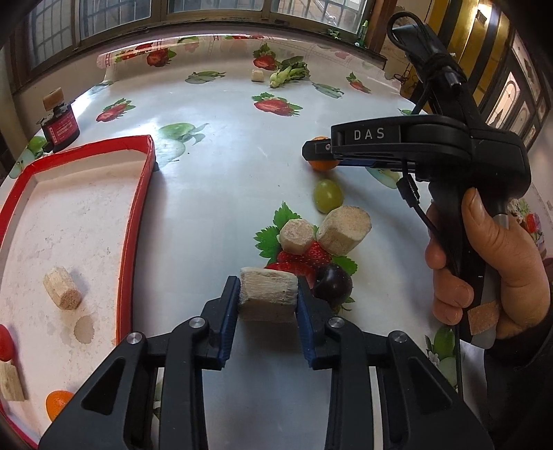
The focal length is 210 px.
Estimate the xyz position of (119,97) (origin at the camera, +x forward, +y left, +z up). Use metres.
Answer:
(0.281, 0.281, 0.249)

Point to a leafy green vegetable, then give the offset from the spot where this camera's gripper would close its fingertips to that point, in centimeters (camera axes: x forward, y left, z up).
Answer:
(288, 74), offset (22.4, -4.8, 34.7)

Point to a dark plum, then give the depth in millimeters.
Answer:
(333, 283), 124 millimeters

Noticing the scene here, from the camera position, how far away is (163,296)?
0.404 feet

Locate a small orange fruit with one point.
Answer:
(57, 403)

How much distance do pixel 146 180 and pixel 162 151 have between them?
6.9 cm

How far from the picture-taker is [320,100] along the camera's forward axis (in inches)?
13.18

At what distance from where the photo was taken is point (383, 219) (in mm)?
191

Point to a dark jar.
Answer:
(60, 126)

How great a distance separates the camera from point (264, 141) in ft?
0.75

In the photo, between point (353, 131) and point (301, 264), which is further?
point (301, 264)

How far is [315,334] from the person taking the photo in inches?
2.89

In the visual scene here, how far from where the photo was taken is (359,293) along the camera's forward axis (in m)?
0.14

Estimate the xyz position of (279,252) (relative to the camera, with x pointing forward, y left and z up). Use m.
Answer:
(0.154, -0.010, -0.019)

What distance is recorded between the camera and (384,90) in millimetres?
498

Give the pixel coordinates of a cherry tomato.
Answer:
(5, 340)

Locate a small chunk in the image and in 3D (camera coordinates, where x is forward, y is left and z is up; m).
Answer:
[257, 75], at (0.339, 0.016, 0.294)

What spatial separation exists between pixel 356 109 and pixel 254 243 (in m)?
0.37

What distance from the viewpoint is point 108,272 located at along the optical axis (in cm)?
12.1

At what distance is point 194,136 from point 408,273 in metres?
0.26

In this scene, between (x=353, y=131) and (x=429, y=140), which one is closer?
(x=429, y=140)

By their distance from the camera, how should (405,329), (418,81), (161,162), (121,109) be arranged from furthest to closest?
(418,81) → (121,109) → (161,162) → (405,329)

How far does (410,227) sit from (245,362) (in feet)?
0.67
